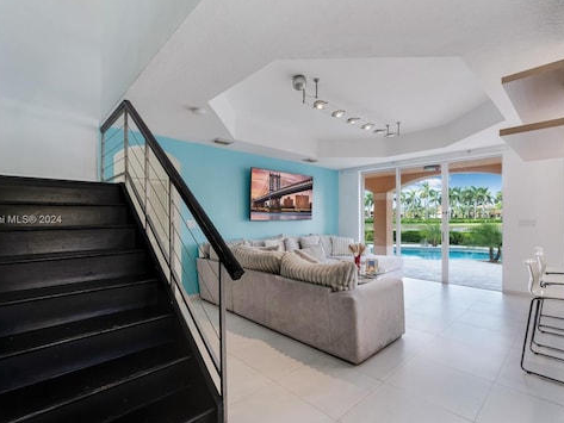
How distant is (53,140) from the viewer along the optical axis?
3.63 m

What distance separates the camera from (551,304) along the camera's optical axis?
152 inches

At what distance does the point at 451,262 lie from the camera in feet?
20.7

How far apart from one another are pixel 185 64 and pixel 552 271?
4.08 metres

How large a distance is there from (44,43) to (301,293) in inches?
164

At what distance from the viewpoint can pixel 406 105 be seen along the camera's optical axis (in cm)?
417

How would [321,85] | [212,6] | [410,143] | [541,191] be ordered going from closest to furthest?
[212,6] → [321,85] → [541,191] → [410,143]

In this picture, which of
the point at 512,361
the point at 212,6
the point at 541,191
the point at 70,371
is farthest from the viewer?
the point at 541,191

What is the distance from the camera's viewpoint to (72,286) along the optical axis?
183 cm

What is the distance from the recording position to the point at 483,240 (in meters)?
5.62

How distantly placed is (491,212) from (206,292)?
207 inches

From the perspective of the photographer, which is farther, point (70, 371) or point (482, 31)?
point (482, 31)

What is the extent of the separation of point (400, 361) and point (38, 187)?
131 inches

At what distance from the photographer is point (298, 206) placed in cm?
632

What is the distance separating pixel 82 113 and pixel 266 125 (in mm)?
2576

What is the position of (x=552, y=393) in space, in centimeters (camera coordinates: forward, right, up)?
(196, 191, -129)

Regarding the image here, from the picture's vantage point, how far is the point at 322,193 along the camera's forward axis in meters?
7.11

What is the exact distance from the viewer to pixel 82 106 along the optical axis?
3.85 metres

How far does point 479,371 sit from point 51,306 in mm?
3039

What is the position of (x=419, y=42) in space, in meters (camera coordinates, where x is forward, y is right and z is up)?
(2.02, 0.95, 1.16)

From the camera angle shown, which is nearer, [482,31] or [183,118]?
[482,31]

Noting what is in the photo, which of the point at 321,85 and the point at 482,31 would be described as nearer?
the point at 482,31

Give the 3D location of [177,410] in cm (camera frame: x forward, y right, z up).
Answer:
(146, -53, -101)
